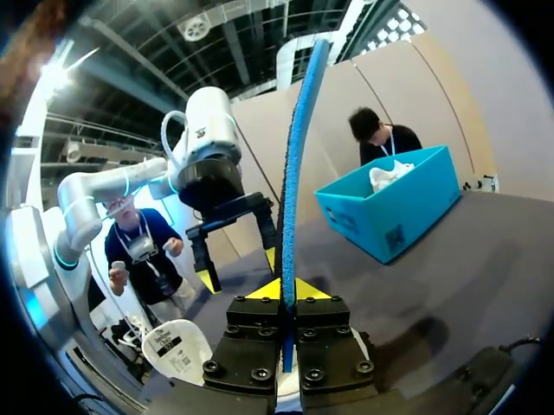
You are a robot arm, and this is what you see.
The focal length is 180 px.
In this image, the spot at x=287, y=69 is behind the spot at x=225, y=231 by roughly 2.21 metres.
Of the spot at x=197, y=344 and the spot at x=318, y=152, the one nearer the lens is the spot at x=197, y=344.
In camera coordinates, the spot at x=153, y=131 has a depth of 4.20 metres.
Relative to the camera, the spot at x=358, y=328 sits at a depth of 0.21 metres.
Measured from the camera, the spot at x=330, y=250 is 0.50 metres away.
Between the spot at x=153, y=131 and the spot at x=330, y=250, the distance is 6.38 metres.
